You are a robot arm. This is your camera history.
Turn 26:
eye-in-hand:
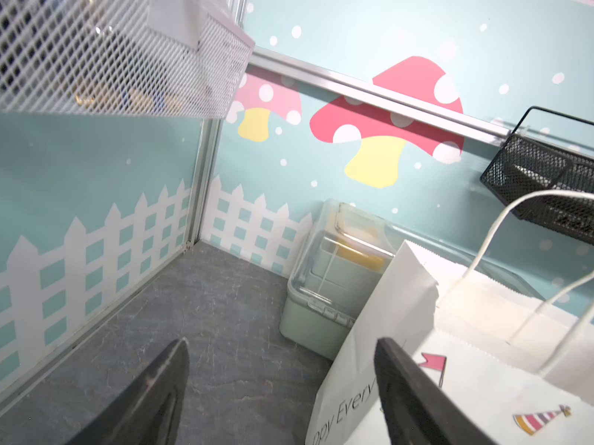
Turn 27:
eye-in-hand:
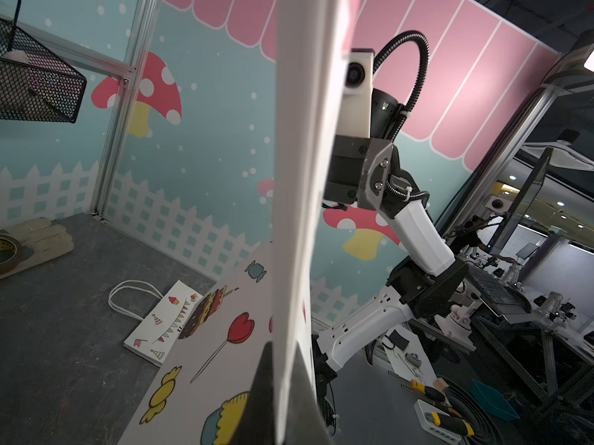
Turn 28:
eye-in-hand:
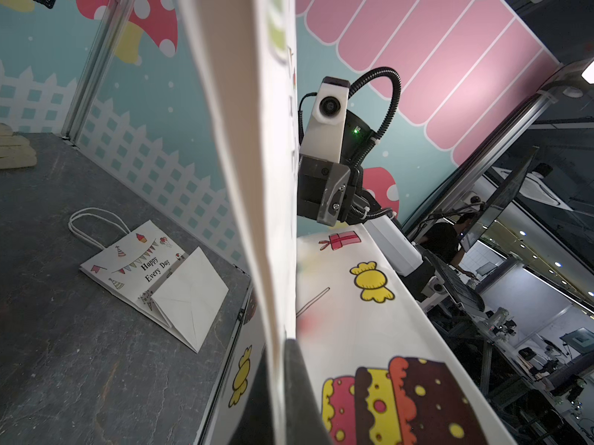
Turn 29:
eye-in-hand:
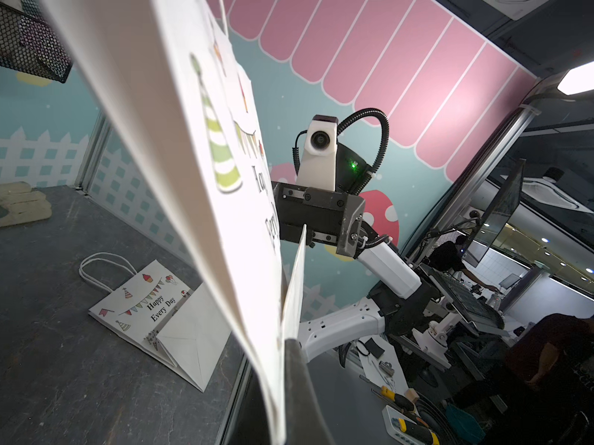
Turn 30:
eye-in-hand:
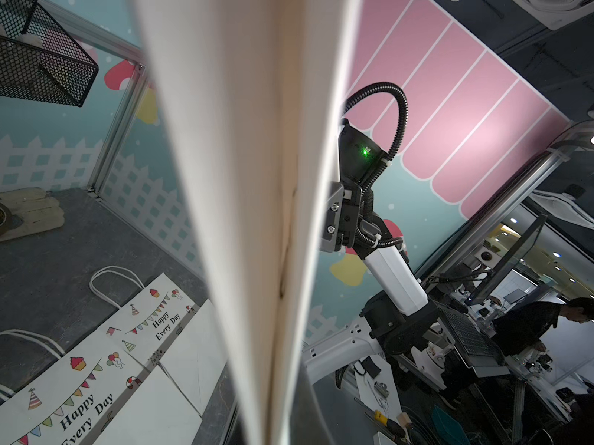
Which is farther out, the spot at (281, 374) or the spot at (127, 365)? The spot at (127, 365), it's more distant.
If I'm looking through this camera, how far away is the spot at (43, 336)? That's 41.3 centimeters.
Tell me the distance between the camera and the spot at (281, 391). 7.1 centimeters, roughly.
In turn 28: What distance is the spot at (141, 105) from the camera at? Looks like 70.2 centimeters.
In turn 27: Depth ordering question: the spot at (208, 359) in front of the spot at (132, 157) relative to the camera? yes
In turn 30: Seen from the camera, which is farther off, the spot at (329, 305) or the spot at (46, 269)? Farther: the spot at (329, 305)
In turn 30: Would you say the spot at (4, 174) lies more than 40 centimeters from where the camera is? yes
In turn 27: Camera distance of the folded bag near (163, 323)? Around 54.9 centimeters.
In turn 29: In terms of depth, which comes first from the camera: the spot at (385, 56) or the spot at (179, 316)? The spot at (179, 316), I think.
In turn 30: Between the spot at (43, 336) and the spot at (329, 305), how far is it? Somewhere around 70.4 centimeters.
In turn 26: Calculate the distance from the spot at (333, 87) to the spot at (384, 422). It's about 46.4 centimeters.
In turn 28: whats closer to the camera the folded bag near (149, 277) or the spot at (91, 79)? The folded bag near (149, 277), I think.
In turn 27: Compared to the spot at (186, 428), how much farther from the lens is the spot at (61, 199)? 54.0 centimeters more distance.
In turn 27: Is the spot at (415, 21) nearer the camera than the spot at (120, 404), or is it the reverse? Pretty sure it's the spot at (120, 404).
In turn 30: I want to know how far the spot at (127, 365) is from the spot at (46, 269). Somewhere around 26.8 centimeters.
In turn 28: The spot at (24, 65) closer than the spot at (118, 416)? no
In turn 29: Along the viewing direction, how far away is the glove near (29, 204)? Close to 56.0 centimeters.
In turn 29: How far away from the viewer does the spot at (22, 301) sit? It's 40.3 centimeters away.
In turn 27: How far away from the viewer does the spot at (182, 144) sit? It's roughly 73.9 centimeters from the lens.
